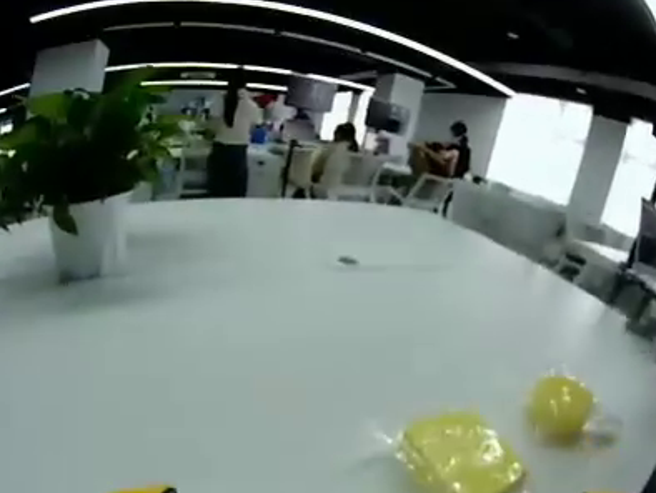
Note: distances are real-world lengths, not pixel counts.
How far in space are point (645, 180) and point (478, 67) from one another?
277.8cm

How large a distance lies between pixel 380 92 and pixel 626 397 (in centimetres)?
658.3

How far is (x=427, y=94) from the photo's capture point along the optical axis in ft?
20.75

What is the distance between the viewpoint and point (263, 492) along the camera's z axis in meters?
0.20

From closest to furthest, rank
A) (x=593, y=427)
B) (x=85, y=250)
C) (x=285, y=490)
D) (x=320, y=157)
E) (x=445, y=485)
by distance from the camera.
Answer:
(x=445, y=485) < (x=285, y=490) < (x=593, y=427) < (x=85, y=250) < (x=320, y=157)

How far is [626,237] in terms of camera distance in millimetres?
3167

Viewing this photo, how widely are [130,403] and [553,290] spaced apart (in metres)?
0.90

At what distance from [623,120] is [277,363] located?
17.272 feet

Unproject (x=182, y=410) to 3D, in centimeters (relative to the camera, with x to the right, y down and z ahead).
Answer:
(-13.2, 13.3, 26.5)

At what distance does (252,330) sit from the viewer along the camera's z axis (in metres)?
0.40

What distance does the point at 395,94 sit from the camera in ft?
19.46

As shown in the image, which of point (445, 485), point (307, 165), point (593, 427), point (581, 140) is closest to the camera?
point (445, 485)

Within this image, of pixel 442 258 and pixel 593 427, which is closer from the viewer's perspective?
pixel 593 427

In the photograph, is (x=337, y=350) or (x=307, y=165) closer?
(x=337, y=350)

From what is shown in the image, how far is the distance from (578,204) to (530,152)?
3.706ft

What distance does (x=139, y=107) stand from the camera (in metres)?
0.46

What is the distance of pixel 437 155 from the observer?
3.13 m

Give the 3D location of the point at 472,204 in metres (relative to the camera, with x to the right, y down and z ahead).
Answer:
(0.560, -0.187, 1.320)

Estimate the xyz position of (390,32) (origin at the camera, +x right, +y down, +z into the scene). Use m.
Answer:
(0.640, -2.734, 3.786)

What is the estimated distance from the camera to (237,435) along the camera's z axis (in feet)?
0.82

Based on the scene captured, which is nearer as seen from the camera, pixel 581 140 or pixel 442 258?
pixel 442 258

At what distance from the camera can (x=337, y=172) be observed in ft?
9.36

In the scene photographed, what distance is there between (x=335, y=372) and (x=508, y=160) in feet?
18.30
